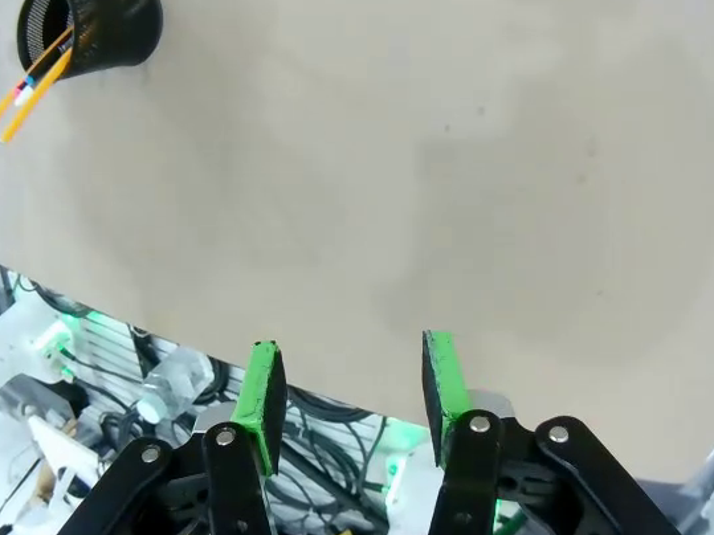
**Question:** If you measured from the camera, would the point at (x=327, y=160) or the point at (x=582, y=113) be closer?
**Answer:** The point at (x=582, y=113) is in front.

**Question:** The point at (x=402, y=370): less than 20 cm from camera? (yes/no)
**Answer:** No

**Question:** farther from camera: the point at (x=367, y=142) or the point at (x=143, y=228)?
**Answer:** The more distant is the point at (x=143, y=228).

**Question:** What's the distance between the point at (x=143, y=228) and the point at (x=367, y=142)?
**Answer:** Just about 25.1 cm.

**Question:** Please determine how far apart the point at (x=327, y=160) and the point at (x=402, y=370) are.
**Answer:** approx 19.4 cm

